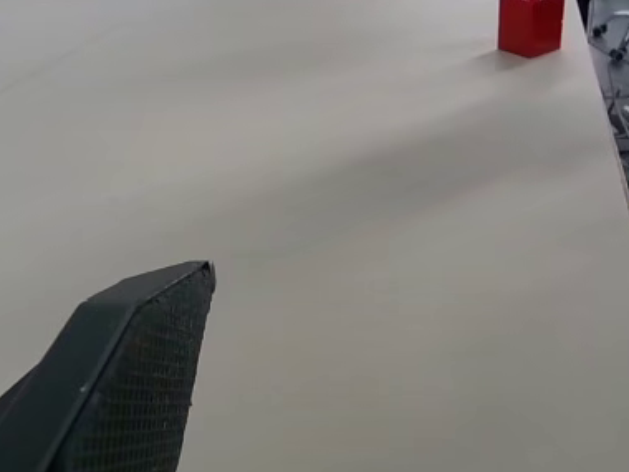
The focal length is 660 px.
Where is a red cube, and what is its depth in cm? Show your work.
Position in the image: (530, 19)
Edges: (499, 19), (563, 19)
Size in the image = 563 - 499 = 64 px
Actual size: about 4.3 cm
Distance from the camera = focal length * actual size / size in the image = 660 * 4.3 / 64 = 44.3 cm
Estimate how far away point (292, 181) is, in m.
0.32
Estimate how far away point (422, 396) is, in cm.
19.0
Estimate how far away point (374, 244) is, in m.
0.26
